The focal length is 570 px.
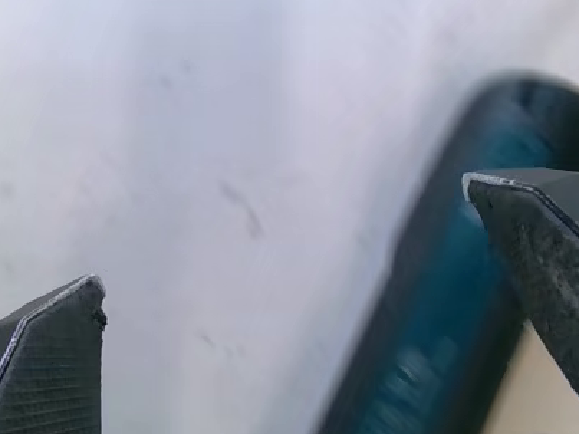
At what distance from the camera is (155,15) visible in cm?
15.8

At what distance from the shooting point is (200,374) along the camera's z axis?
14.7 cm

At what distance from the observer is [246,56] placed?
16.0 centimetres

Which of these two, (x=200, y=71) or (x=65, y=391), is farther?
(x=200, y=71)

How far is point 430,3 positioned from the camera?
0.549ft

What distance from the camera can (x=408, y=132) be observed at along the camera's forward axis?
0.161m

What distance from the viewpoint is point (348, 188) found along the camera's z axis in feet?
0.518

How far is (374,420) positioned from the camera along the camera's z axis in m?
0.136

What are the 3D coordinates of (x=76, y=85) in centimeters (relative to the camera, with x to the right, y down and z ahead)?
(-6.0, -3.7, 15.3)

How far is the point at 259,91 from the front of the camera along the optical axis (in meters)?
0.159

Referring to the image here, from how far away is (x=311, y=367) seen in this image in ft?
0.494

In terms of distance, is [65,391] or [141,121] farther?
[141,121]

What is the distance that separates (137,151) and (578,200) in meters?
0.111

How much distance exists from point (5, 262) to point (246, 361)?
0.070 metres

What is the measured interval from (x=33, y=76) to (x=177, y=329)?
8.1 centimetres

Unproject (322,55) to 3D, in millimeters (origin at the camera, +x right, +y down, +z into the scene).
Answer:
(9, -46, 162)

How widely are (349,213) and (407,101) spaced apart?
36 mm

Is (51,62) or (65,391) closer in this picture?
(65,391)

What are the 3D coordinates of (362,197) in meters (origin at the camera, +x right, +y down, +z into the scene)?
(0.020, -0.005, 0.158)

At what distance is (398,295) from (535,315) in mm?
57

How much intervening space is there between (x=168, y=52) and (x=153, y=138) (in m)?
0.025
